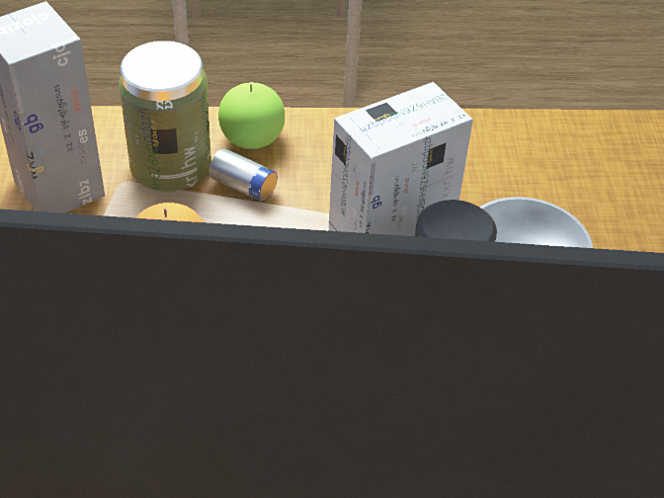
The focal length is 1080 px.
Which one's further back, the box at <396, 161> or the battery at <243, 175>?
The more distant is the battery.
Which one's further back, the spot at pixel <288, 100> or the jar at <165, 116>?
The more distant is the spot at pixel <288, 100>.
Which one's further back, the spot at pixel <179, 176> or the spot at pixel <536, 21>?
The more distant is the spot at pixel <536, 21>.
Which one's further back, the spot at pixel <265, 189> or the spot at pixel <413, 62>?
The more distant is the spot at pixel <413, 62>.
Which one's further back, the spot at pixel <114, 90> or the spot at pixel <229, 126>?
The more distant is the spot at pixel <114, 90>.
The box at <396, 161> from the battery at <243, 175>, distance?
Looks like 22.1 centimeters.
